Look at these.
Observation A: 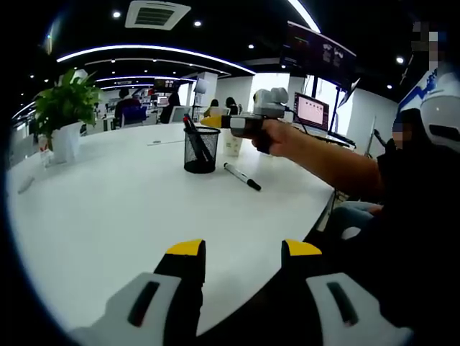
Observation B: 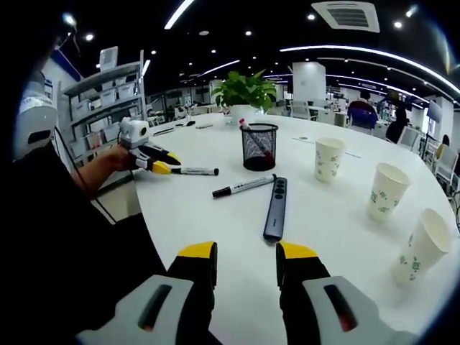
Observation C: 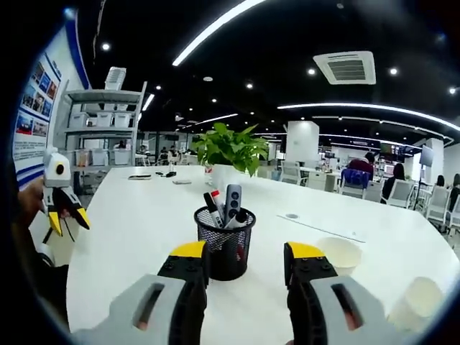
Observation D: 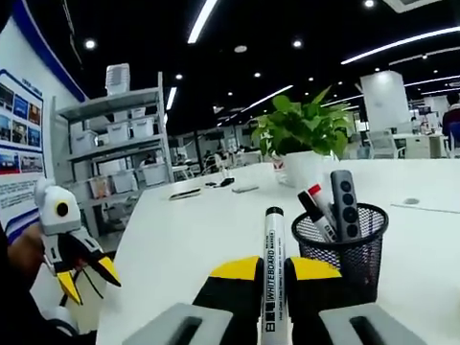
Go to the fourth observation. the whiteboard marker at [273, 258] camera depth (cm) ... 11.4
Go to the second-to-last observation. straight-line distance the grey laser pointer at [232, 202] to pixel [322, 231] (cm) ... 29.0
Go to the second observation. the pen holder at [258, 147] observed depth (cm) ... 32.8
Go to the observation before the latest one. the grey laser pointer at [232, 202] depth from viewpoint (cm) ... 24.1
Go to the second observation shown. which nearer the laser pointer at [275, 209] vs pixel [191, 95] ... laser pointer at [275, 209]
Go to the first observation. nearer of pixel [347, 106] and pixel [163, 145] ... pixel [163, 145]
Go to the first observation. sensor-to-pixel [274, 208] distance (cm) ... 26.5
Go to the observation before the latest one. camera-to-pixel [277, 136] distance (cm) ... 545.3
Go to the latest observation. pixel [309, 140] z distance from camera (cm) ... 59.4
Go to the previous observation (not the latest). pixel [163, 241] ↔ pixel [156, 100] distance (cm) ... 512.7
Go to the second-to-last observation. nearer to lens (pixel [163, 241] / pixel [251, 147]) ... pixel [163, 241]
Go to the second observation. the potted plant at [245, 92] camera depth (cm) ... 71.8
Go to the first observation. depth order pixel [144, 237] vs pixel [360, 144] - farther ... pixel [360, 144]
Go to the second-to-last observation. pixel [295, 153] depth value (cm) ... 503.3
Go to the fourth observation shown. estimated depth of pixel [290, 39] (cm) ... 298.2
